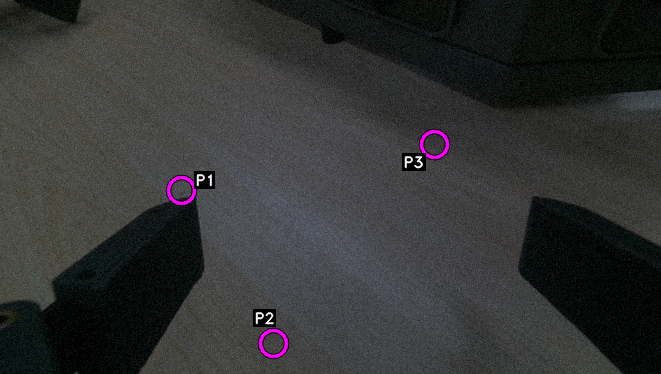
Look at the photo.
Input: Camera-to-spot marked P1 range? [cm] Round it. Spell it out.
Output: Sixteen centimetres.
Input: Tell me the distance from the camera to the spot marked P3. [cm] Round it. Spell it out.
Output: Sixteen centimetres.
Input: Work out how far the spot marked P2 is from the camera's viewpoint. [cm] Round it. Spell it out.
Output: Eleven centimetres.
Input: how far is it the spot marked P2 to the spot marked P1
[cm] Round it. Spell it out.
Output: Eight centimetres.
